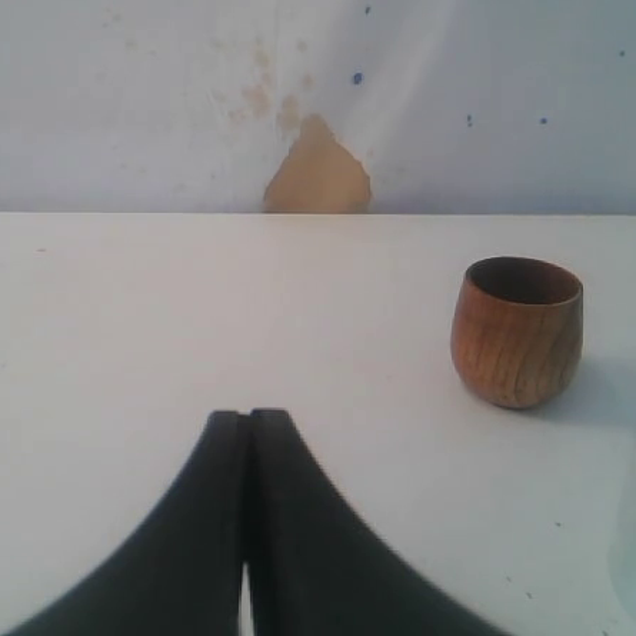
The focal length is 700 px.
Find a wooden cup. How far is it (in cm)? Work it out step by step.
Pixel: (516, 328)
Edge pixels: (507, 406), (528, 258)
Size in the image = sqrt((528 - 507)^2 + (406 - 258)^2) = 149 px
True size ≈ 8.1 cm
Distance = focal length * true size / size in the image = 700 * 8.1 / 149 = 38.1 cm
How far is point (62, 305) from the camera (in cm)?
50.3
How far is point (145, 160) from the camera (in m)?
0.666
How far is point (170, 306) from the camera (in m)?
0.497
